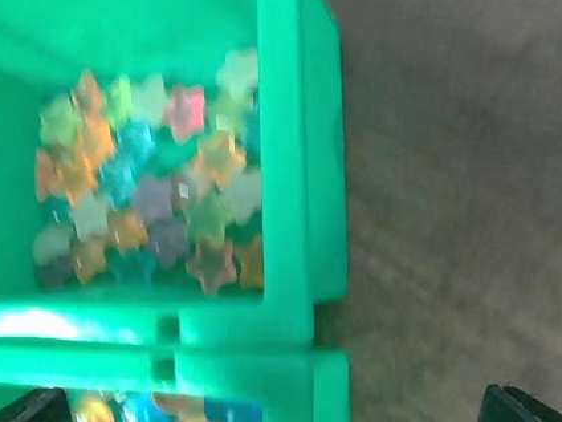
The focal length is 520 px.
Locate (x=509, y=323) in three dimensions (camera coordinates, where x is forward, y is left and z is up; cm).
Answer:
(16.8, -7.4, -3.6)

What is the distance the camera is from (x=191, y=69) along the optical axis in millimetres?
214

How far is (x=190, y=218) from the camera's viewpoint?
0.677 ft

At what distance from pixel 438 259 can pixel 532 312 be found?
0.109ft

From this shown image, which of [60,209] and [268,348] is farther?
[60,209]

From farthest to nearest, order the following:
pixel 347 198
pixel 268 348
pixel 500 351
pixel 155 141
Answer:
pixel 155 141
pixel 347 198
pixel 500 351
pixel 268 348

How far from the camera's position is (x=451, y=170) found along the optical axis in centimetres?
18.1

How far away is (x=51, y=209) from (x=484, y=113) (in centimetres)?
18.4

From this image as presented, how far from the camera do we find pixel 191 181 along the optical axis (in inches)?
8.22

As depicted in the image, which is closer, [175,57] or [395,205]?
[395,205]

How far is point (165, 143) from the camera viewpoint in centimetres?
21.7

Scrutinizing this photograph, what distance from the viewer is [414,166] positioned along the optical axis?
18.5 cm

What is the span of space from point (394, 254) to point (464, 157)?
0.134 ft

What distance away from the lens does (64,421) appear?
9.0 centimetres

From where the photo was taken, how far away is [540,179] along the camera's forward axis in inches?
6.71

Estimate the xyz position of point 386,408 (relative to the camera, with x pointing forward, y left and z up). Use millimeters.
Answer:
(177, -36, -68)

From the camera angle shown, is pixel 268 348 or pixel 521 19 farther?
pixel 521 19

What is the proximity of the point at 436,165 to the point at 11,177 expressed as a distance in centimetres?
17.8

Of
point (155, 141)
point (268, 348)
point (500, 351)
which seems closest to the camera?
point (268, 348)

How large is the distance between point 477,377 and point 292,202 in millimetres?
99

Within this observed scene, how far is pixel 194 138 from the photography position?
21.2cm

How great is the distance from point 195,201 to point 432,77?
3.95 inches

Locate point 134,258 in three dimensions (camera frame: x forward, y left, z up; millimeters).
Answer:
(213, 61, -20)
